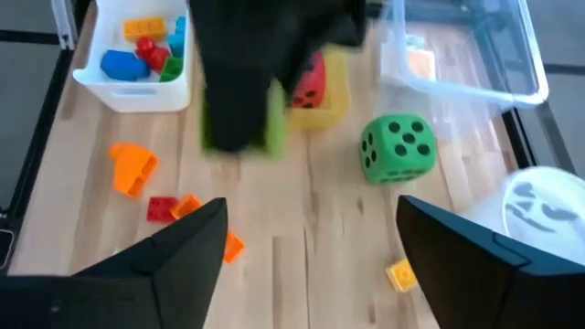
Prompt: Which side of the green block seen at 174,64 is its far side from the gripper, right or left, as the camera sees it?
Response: left

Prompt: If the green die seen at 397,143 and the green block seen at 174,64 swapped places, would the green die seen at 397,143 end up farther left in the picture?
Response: yes

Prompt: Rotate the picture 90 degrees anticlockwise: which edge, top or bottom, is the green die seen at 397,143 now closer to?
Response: top

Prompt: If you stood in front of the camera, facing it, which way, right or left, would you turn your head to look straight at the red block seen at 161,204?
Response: right

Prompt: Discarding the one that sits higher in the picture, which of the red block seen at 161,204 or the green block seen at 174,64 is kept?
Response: the red block

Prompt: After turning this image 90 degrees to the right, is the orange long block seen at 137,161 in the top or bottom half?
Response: top

